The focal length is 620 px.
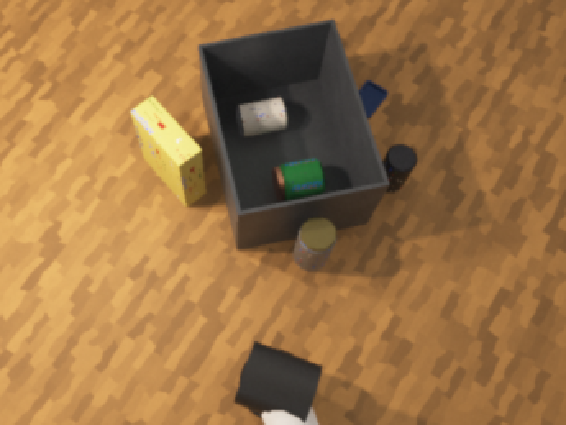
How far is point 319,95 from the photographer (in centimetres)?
155.0

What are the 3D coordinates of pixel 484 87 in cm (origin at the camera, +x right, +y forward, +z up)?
(48.7, 159.3, 30.5)

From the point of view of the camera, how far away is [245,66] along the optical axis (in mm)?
1431

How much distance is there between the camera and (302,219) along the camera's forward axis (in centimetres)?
130.0

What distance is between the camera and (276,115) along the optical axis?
4.737 feet

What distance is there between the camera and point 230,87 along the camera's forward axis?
1.50 meters

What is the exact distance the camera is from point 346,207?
1300 millimetres

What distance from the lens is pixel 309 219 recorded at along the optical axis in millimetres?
1272

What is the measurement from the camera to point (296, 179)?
1.37 m

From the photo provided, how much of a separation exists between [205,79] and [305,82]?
0.35 metres

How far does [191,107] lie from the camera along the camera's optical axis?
4.977ft

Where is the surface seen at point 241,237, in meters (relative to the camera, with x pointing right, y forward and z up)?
(-0.087, 1.314, -0.051)

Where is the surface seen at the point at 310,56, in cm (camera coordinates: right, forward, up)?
(6.2, 146.6, 36.3)
